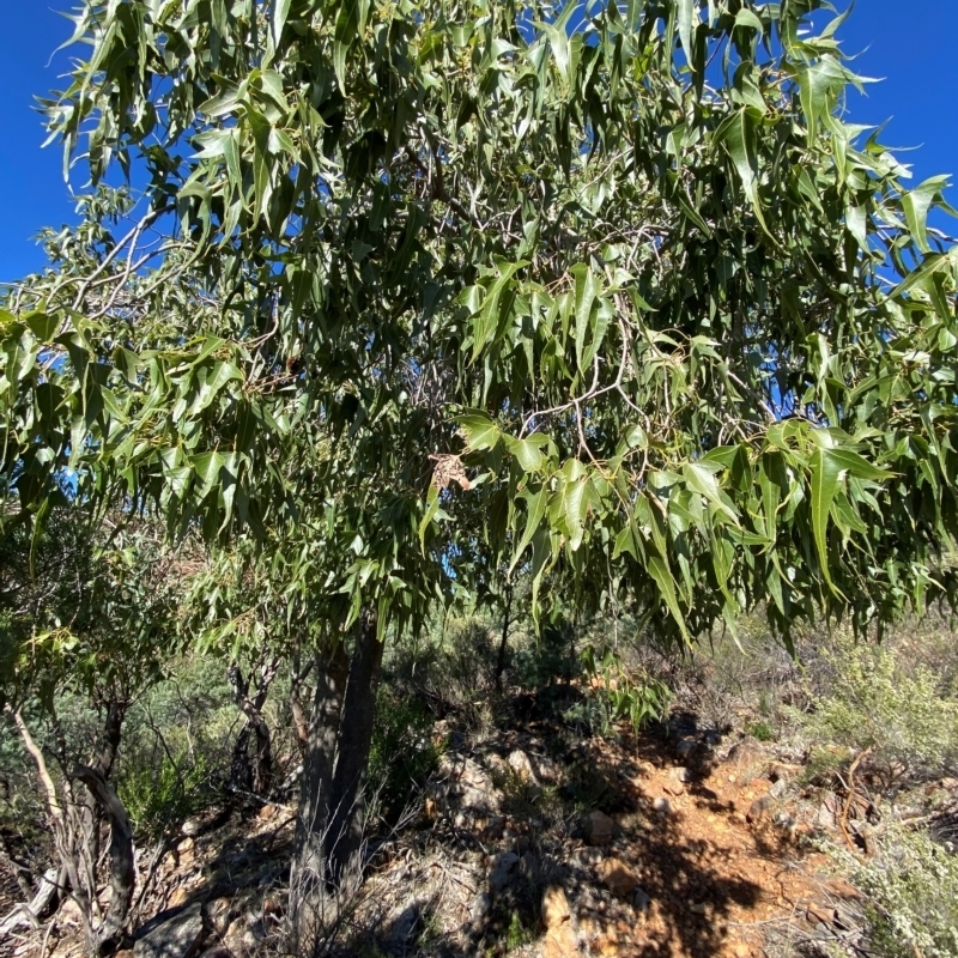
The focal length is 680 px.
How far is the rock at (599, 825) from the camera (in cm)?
466.8
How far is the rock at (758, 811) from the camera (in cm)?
516.0
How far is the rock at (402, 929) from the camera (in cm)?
371.3
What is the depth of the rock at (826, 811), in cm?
481.6
